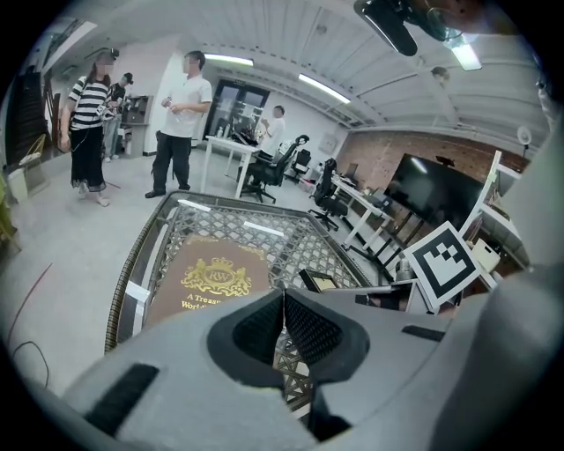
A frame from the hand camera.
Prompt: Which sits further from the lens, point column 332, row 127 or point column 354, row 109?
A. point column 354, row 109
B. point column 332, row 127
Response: B. point column 332, row 127

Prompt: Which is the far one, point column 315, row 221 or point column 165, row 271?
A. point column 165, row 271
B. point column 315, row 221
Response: B. point column 315, row 221

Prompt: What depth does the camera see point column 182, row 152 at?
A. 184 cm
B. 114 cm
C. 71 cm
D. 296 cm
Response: B. 114 cm

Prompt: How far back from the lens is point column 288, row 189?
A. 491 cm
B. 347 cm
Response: B. 347 cm

